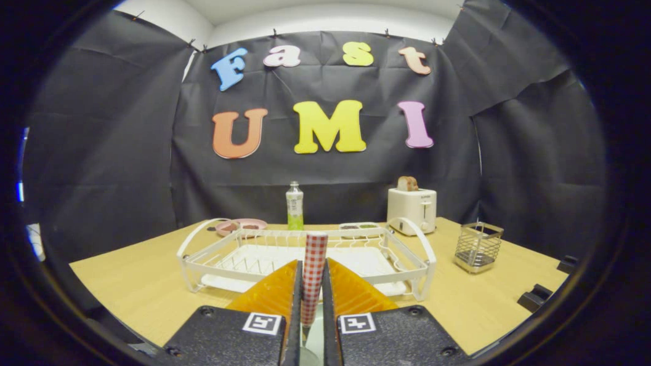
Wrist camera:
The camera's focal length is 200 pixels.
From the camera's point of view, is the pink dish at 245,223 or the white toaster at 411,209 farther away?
Probably the pink dish.
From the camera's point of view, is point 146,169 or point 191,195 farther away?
Probably point 191,195.
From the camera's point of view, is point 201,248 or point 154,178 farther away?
Probably point 154,178.
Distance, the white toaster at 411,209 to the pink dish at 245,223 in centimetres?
About 65.7 centimetres.
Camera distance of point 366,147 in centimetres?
96.7 centimetres from the camera.
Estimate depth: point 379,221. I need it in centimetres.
Roughly 95.9 centimetres.
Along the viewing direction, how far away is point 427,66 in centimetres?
95.4 centimetres.
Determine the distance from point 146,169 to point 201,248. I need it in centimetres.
Around 62.8 centimetres, point to point.
